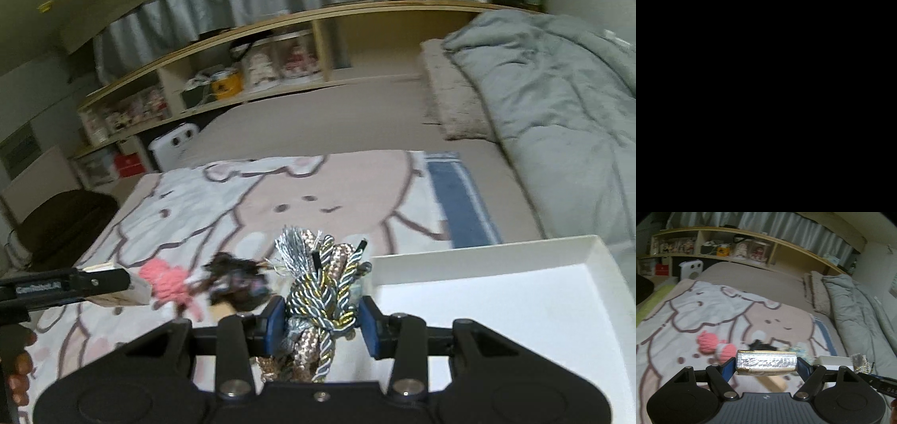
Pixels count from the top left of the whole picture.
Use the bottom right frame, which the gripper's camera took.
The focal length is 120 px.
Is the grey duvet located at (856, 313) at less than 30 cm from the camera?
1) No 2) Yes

1) No

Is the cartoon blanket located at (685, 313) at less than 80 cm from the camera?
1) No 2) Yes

2) Yes

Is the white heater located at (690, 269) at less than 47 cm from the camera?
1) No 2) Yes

1) No

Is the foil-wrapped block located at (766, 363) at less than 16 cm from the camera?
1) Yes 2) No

1) Yes

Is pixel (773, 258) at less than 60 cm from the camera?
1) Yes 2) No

2) No

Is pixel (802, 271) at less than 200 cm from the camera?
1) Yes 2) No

1) Yes

